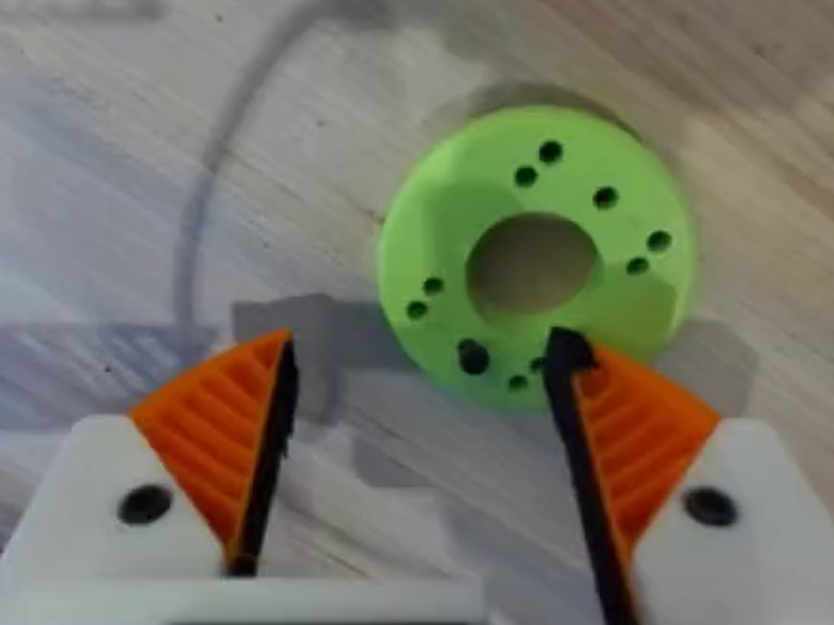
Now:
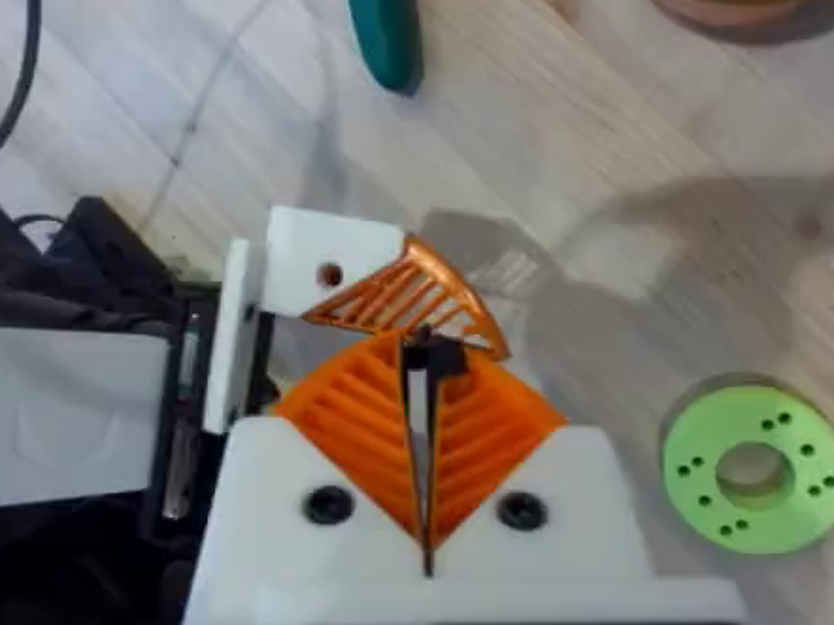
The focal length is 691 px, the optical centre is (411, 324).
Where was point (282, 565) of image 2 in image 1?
on the gripper
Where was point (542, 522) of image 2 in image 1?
on the gripper
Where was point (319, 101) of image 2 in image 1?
out of view
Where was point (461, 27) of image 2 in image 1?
out of view
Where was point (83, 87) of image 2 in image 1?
out of view
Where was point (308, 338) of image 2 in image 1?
out of view
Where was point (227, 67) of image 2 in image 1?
out of view
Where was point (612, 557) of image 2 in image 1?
on the gripper
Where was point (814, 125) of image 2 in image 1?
out of view
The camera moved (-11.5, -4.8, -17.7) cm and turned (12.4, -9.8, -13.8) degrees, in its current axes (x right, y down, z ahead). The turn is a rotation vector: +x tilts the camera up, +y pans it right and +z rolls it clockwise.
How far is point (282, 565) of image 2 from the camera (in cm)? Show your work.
Match in image 1: it moves with the camera, so can't triangulate
Depth ≈ 11.9 cm
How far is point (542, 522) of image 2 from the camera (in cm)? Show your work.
Match in image 1: it moves with the camera, so can't triangulate
Depth ≈ 13.4 cm
